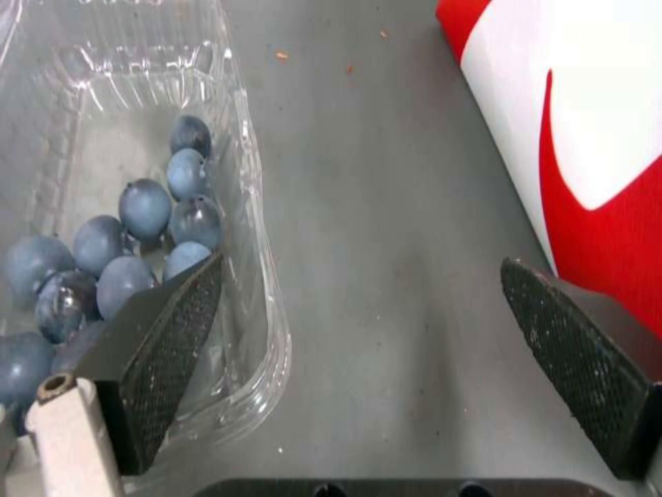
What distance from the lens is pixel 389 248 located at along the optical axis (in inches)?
6.45

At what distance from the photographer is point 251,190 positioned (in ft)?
0.559

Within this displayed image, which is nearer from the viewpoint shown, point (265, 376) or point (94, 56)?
point (265, 376)

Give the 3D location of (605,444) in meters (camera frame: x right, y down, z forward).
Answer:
(0.063, 0.034, 0.077)

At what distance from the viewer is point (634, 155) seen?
121mm

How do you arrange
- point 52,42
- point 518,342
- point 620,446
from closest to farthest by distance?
point 620,446 → point 518,342 → point 52,42

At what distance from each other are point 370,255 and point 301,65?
128mm

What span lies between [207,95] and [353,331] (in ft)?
0.465

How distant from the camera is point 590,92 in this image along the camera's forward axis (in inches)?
5.36

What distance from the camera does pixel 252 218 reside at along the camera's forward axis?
16.2cm

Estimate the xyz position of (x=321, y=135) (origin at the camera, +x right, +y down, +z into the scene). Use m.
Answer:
(-0.007, -0.051, 0.199)

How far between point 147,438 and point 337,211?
11.7 centimetres

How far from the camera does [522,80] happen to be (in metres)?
0.176

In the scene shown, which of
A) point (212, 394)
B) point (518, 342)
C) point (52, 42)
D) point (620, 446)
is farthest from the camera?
point (52, 42)

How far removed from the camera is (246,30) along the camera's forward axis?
9.63 inches

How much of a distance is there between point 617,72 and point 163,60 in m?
0.234

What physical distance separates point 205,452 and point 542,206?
0.566 feet

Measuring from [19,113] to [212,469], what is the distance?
0.170 m

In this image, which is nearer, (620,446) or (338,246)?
(620,446)

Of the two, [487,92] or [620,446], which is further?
[487,92]

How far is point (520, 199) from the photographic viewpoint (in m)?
0.195

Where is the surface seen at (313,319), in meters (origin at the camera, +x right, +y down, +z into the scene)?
(-0.008, 0.022, 0.140)

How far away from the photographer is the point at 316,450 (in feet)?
0.382
